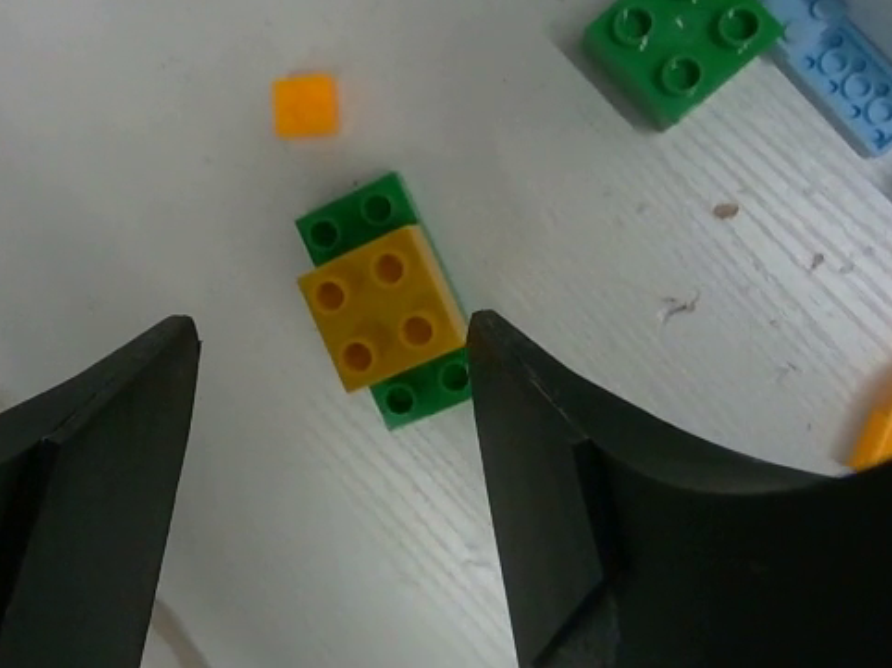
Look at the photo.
1. If I pad the canvas so the green block at (683,30) ends up centred, which side needs the extra padding, left or right?
[a] left [b] right
[b] right
2. If sunlight bounced off a mirror at the green block at (683,30) and landed on the green brick at (376,210), which way in the frame would the reflected light travel, left or right?
[a] left [b] right
[a] left
3. In pixel coordinates where y counts downward from the top row, which of the green brick at (376,210) or the green block at (683,30) has the smaller y value?
[a] the green block [b] the green brick
[a] the green block
